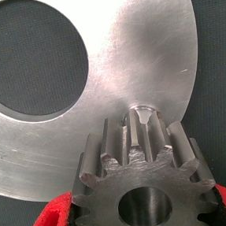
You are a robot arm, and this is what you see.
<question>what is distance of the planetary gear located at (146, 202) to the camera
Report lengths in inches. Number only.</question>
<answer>3.5</answer>
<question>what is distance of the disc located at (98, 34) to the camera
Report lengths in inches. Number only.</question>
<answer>4.7</answer>
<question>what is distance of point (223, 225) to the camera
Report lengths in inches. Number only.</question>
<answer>3.1</answer>
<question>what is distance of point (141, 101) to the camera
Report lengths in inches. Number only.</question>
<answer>5.1</answer>
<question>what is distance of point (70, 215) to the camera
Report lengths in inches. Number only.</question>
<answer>3.2</answer>
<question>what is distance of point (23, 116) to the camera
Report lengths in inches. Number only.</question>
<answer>5.4</answer>
